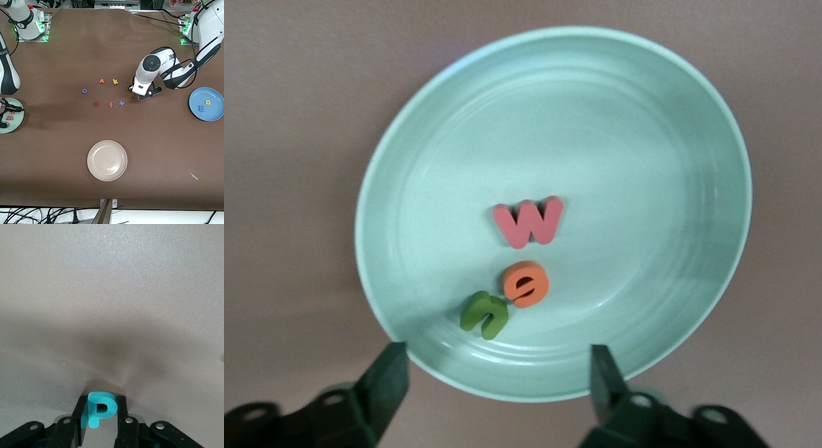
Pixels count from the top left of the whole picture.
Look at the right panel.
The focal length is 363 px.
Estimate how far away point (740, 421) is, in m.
0.10
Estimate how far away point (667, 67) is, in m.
0.16
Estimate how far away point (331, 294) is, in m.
0.19
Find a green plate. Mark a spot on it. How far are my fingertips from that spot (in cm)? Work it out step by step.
Where the fingertips would meet: at (501, 357), depth ≈ 16.4 cm
Green plate: at (672, 141), depth ≈ 18.4 cm
Ahead = object depth - fingertip depth = 18.4 - 16.4 = 2.0 cm
Right of the fingertips ≈ 8.6 cm
Down from the fingertips ≈ -10.3 cm
Total distance = √(ahead² + right² + down²) = √(2.0² + 8.6² + (-10.3)²) = 13.6 cm
